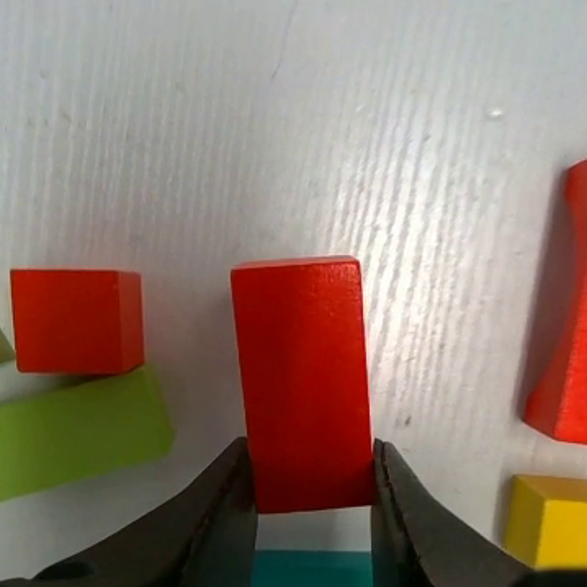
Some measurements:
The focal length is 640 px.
**Question:** If the red bar at pixel (298, 306) were knocked directly away from the yellow cube at pixel (566, 522), would it slide toward the right or left edge of the picture? Return JSON.
**Answer:** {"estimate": "left"}

**Question:** If this image were mirrored left-to-right, would the red bar at pixel (298, 306) then be to the right or left of the yellow cube at pixel (566, 522)? Return JSON.
**Answer:** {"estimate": "right"}

**Question:** After turning the picture upside down, would the yellow cube at pixel (566, 522) end up nearer the bottom edge than the red bar at pixel (298, 306)? Return JSON.
**Answer:** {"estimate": "no"}

